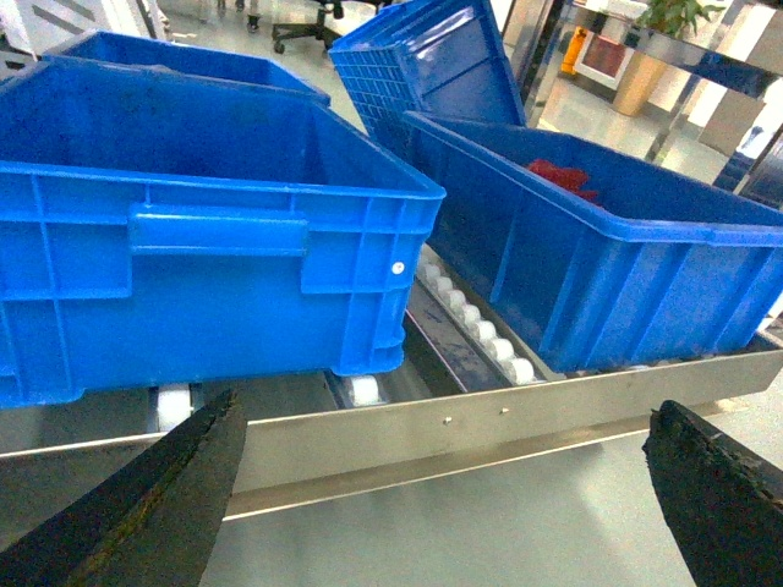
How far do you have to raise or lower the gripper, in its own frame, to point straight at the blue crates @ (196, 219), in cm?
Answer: 3.0 centimeters down
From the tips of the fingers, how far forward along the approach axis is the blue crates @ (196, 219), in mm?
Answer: about 195 millimeters
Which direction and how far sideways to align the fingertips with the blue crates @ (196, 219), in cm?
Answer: 13.3 centimeters to the left
